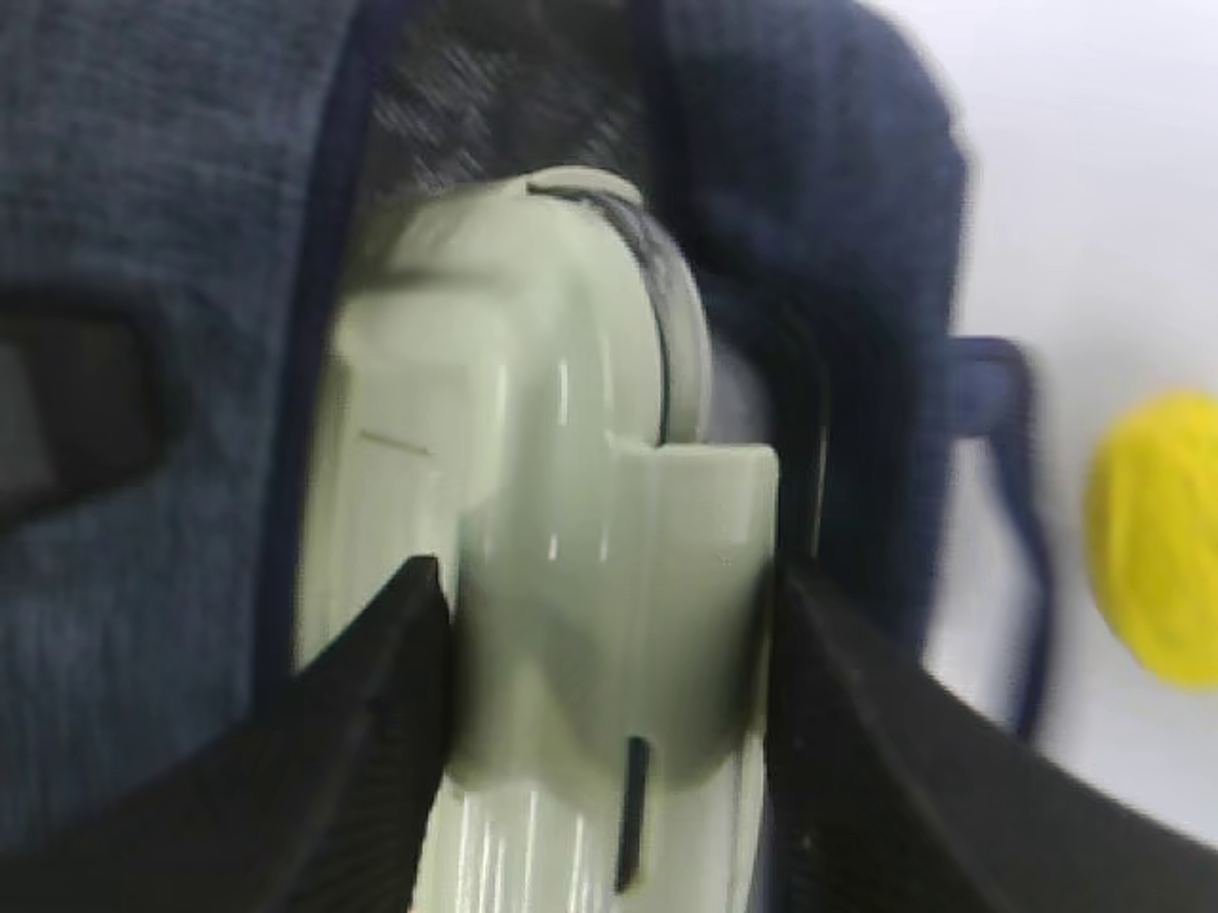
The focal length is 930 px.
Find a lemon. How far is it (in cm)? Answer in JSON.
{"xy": [1161, 543], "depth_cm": 21.8}
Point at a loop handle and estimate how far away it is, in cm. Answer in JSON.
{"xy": [1019, 535], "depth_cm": 27.7}
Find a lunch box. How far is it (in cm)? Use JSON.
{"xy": [573, 535], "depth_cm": 10.2}
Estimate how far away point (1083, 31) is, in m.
0.276
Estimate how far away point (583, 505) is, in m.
0.101
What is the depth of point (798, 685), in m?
0.100
